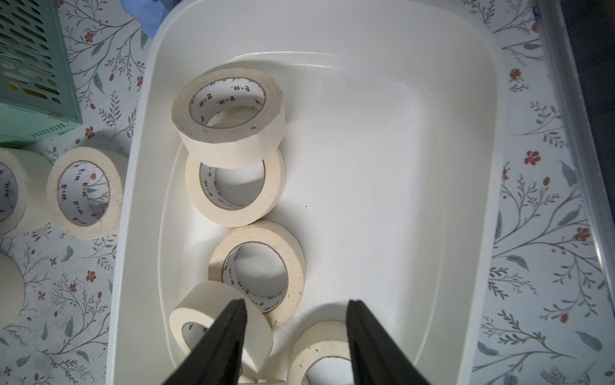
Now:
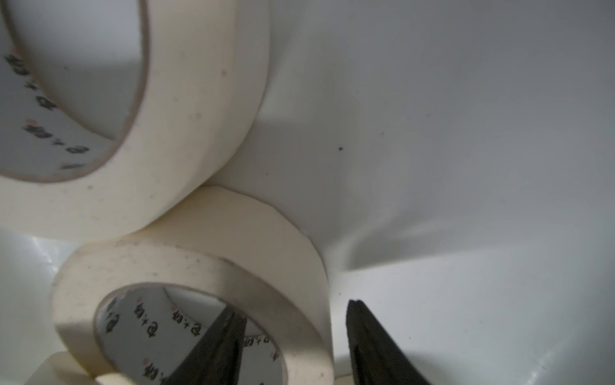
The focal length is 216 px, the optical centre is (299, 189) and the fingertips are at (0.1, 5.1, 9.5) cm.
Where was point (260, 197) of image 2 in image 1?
[278, 222]
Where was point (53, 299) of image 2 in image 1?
[214, 251]
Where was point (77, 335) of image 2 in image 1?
[215, 268]
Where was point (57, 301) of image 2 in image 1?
[215, 252]
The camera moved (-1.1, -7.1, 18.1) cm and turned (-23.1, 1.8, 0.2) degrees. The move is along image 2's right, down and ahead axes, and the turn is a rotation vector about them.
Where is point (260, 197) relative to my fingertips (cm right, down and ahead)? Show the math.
Same point in image 1: (278, 222)
Lens distortion: small, but non-square pixels can throw off triangulation
Depth ≈ 10.0 cm
Right of the camera = (x - centre x) * depth / focal length = (260 - 299) * 10.0 / 216 = -1.8 cm
Down from the camera = (y - centre y) * depth / focal length = (197 - 189) * 10.0 / 216 = 0.4 cm
Offset = (right, down, depth) - fingertips = (-1.8, 0.4, 10.0) - (0.1, 5.1, 9.5) = (-1.9, -4.7, 0.5) cm
Between the fingers? no
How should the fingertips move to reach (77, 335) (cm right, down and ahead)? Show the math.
Same point in image 1: (215, 268)
Lens distortion: small
Without the rotation = (215, 268) rotated by (23.1, -1.8, -0.2) degrees = (212, 178)
Disparity in y = 178 - 335 = -157 px
Pixels from centre = 178 - 189 = -11 px
Depth = (focal length * move down - pixels from centre * move ahead) / disparity = (216 * (-7.1) - (-11) * 18.1) / (-157) = (-1533.6 - (-199.1)) / (-157) = -1334.5 / (-157) = 8.5 cm
Right of the camera ≈ -8.8 cm
Down from the camera ≈ 5.3 cm
Offset = (right, down, depth) - fingertips = (-8.8, 5.3, 8.5) - (0.1, 5.1, 9.5) = (-8.9, 0.2, -1.0) cm
Between the fingers? no
